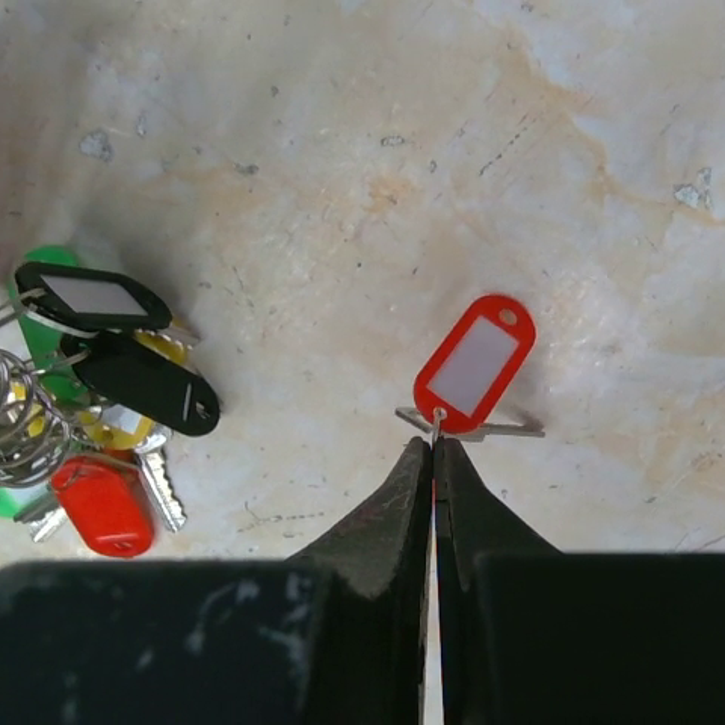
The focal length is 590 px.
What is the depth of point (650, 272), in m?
0.18
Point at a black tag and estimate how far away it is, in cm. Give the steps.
Position in the image: (123, 370)
Edges: (63, 337), (216, 422)
Span in the image = sqrt((216 - 63)**2 + (422 - 337)**2) = 175 px
Actual span ~ 5.0 cm
Distance from the camera = focal length * actual span / span in the image = 590 * 5.0 / 175 = 16.9 cm
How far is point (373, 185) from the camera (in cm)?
17.0
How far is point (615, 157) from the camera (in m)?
0.17
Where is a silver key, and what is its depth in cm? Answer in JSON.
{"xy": [153, 461], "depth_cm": 20.1}
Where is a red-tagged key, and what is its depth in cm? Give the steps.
Position in the image: (475, 363)
Edges: (444, 341), (508, 384)
Span in the image = sqrt((508 - 444)**2 + (384 - 341)**2) = 77 px
Actual span ~ 2.2 cm
Distance from the camera = focal length * actual span / span in the image = 590 * 2.2 / 77 = 16.9 cm
